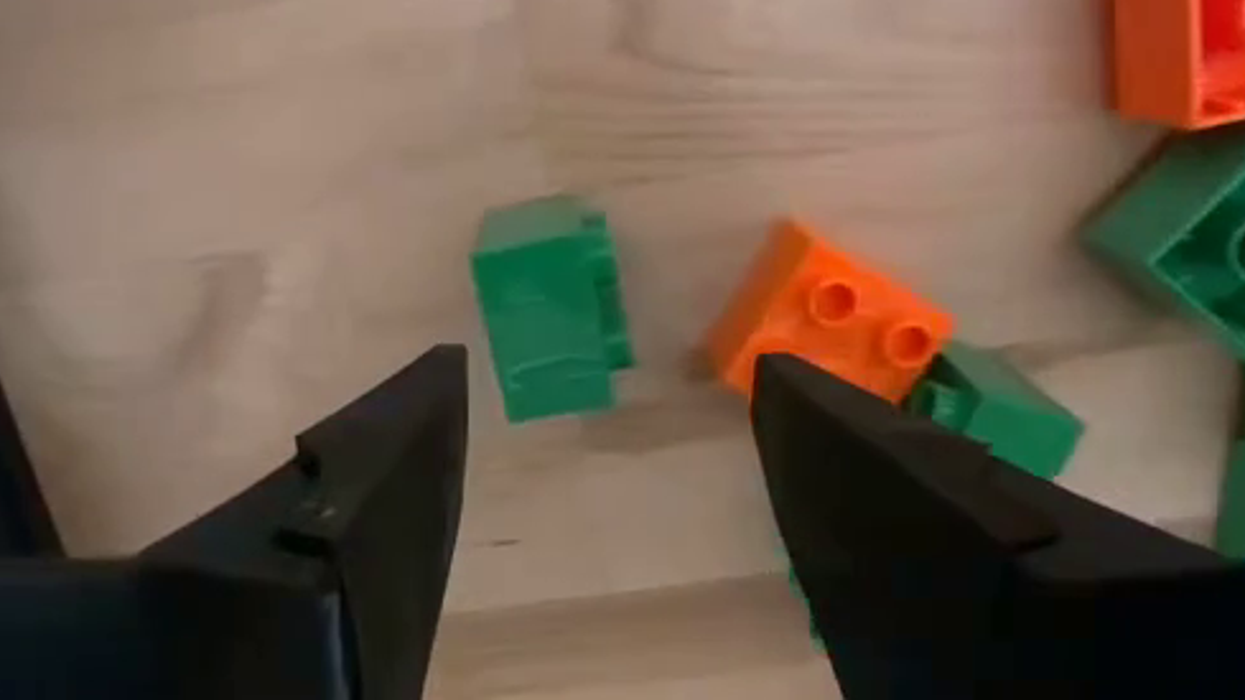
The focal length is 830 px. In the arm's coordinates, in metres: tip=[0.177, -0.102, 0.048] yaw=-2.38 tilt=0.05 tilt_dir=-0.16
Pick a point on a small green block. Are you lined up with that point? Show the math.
Small green block: pixel (546, 304)
Where the gripper would land: (597, 303)
Gap right in the image: about -0.008 m
Gap up in the image: about 0.000 m
Image right, in the arm's axes = (cos(yaw), sin(yaw)) = (cos(-2.38), sin(-2.38)) = (-0.724, -0.690)
Image up, in the arm's axes = (-sin(yaw), cos(yaw)) = (0.690, -0.724)
Move = gap right * image right + gap up * image up = -0.008 * (-0.724, -0.690) + 0.000 * (0.690, -0.724) = (0.006, 0.006) m
Goal = tip + move = (0.177, -0.102) + (0.006, 0.006) = (0.183, -0.096) m
Distance to move = sqrt(0.006^2 + 0.006^2) = 0.008 m
Lined up (within 0.02 m)? 0.008 < 0.02, so yes
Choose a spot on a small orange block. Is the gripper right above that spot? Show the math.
Small orange block: pixel (826, 309)
Where the gripper would land: (597, 303)
Gap right in the image: about 0.044 m
Gap up in the image: about -0.007 m
Image right, in the arm's axes = (cos(yaw), sin(yaw)) = (cos(-2.38), sin(-2.38)) = (-0.724, -0.690)
Image up, in the arm's axes = (-sin(yaw), cos(yaw)) = (0.690, -0.724)
Move = gap right * image right + gap up * image up = 0.044 * (-0.724, -0.690) + (-0.007) * (0.690, -0.724) = (-0.037, -0.025) m
Goal = tip + move = (0.177, -0.102) + (-0.037, -0.025) = (0.140, -0.127) m
Distance to move = sqrt((-0.037)^2 + (-0.025)^2) = 0.045 m
Lined up (within 0.02 m)? 0.045 >= 0.02, so no
